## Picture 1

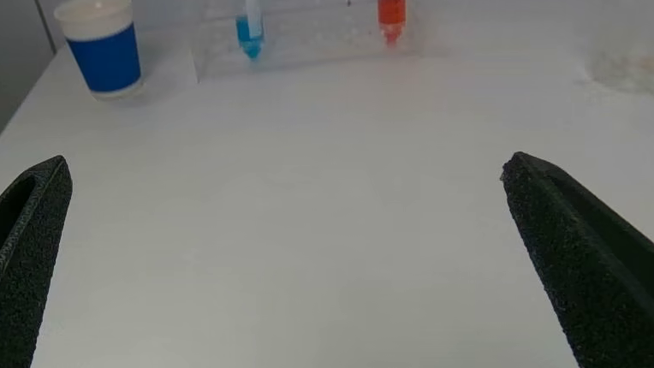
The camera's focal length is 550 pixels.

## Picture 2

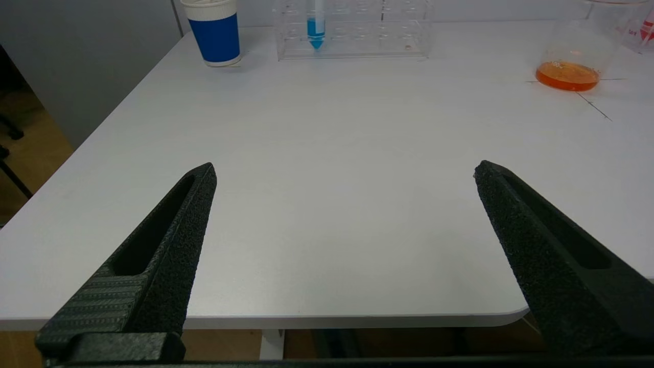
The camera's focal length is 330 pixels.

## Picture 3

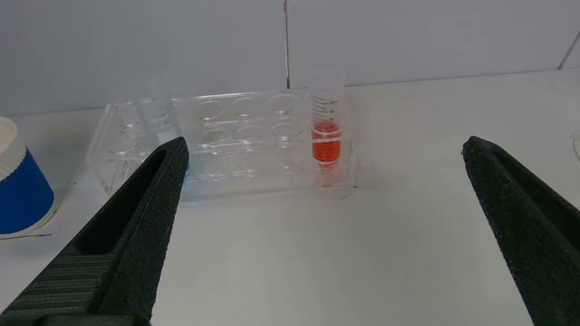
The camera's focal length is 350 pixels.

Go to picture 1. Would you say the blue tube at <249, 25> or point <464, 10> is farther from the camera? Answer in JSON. {"answer": "point <464, 10>"}
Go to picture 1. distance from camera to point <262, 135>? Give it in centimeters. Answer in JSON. {"answer_cm": 48.7}
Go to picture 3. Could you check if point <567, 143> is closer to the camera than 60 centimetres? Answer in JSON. {"answer": true}
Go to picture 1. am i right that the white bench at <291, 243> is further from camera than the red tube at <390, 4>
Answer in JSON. {"answer": false}
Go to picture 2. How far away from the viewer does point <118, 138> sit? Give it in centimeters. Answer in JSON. {"answer_cm": 37.2}
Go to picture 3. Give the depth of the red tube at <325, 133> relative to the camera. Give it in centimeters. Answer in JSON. {"answer_cm": 31.8}
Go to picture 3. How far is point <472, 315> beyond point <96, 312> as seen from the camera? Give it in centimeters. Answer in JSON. {"answer_cm": 21.4}
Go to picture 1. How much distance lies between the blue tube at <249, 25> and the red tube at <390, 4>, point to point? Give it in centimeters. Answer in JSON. {"answer_cm": 14.5}
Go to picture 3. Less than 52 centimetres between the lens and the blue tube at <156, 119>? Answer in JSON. {"answer": true}
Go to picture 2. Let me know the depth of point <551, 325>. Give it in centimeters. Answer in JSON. {"answer_cm": 7.9}
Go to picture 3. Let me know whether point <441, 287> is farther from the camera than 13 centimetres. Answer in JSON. {"answer": true}
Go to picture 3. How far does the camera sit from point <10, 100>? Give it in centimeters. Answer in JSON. {"answer_cm": 46.1}
